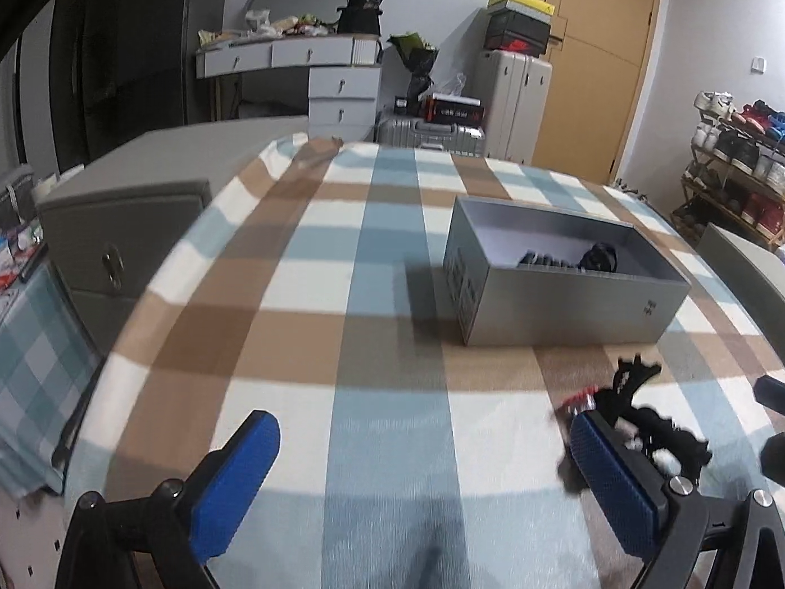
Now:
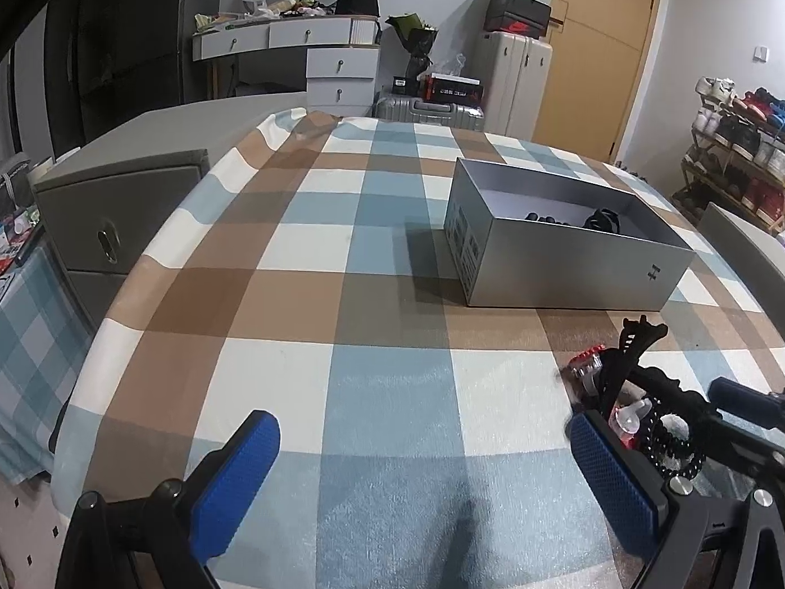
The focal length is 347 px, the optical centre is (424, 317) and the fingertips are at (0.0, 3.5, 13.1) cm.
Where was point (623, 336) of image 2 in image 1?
[617, 376]
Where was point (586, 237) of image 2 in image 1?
[582, 280]
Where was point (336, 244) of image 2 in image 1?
[336, 282]
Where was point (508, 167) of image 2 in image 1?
[505, 205]
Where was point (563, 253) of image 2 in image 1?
[559, 295]
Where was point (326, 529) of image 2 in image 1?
[329, 564]
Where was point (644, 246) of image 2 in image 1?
[640, 284]
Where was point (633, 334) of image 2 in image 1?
[628, 372]
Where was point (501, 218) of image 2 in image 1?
[497, 267]
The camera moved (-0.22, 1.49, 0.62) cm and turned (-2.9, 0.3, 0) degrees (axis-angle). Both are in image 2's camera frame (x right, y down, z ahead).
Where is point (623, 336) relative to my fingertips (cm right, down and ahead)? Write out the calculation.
In image 1: (617, 376)
Lens distortion: too large to triangulate
Estimated depth ≈ 18.6 cm
Right of the camera ≈ 12.1 cm
Down from the camera ≈ 1.2 cm
From the fingertips = (right, down, depth) - fingertips = (12.1, 1.2, 18.6) - (0.0, 3.5, 13.1) = (12.1, -2.3, 5.5) cm
Would closing now pinch that exact spot? no
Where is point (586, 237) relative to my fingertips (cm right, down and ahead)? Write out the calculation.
In image 1: (582, 280)
Lens distortion: too large to triangulate
Estimated depth ≈ 18.8 cm
Right of the camera ≈ 9.7 cm
Down from the camera ≈ -4.8 cm
From the fingertips = (right, down, depth) - fingertips = (9.7, -4.8, 18.8) - (0.0, 3.5, 13.1) = (9.7, -8.3, 5.7) cm
Would closing now pinch that exact spot? no
